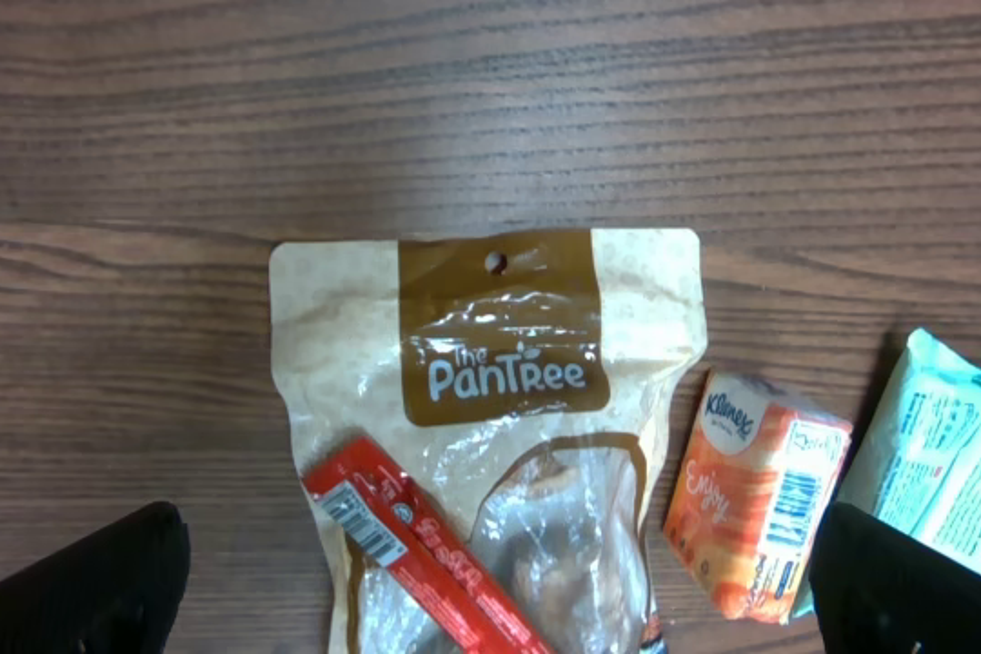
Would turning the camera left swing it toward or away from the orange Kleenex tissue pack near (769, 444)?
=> away from
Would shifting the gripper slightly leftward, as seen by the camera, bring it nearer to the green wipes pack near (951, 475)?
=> no
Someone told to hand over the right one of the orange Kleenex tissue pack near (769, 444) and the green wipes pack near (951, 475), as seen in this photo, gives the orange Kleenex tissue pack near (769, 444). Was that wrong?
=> yes
